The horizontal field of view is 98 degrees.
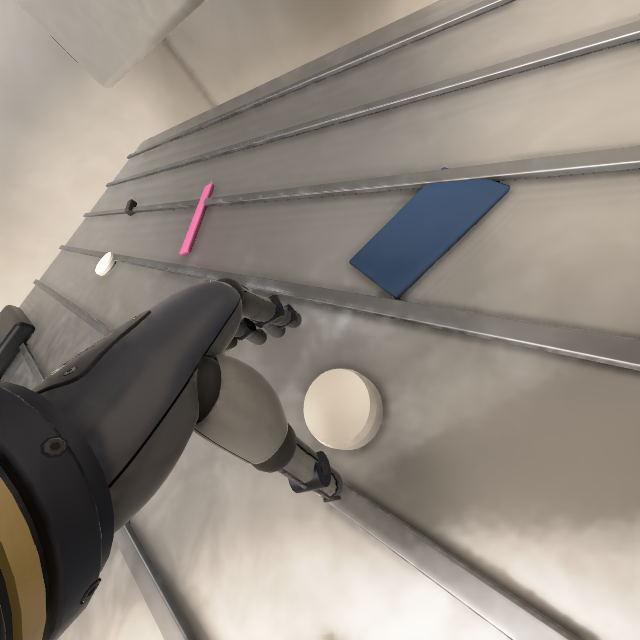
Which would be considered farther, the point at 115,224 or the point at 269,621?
the point at 115,224

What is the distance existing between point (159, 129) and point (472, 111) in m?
2.03

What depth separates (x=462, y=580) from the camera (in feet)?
0.46

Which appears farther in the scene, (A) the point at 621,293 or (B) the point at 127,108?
(B) the point at 127,108

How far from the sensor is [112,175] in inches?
60.73

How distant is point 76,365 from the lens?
2.97 inches

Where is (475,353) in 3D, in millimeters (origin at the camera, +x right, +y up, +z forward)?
(107, -23, 188)

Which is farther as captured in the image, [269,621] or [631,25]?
[631,25]

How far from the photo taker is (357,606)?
0.530ft

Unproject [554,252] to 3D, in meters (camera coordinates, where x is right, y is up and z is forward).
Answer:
(0.163, 0.047, 0.190)

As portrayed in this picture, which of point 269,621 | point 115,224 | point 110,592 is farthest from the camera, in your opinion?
point 115,224

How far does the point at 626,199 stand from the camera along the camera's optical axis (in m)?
0.18

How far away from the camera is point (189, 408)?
0.265ft

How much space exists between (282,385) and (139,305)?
365 mm

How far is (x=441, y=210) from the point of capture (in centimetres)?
24.4

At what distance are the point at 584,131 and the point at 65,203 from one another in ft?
6.55

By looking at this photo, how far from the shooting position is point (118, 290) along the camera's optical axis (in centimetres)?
55.1

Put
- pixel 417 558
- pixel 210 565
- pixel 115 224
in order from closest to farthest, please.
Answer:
pixel 417 558
pixel 210 565
pixel 115 224

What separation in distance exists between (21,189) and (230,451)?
6.358ft

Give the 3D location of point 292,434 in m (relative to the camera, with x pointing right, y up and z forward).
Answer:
(-0.012, -0.051, 0.122)

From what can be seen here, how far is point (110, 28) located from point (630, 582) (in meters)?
1.40

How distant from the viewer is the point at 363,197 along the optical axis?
311 mm

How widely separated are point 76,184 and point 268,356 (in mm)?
1844
